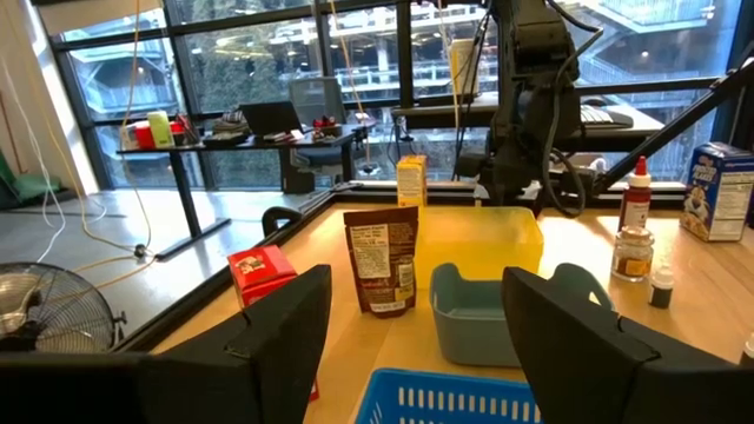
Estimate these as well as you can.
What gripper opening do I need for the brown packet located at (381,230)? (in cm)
6.5
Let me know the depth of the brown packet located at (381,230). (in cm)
40.3
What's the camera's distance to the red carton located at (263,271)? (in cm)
28.9
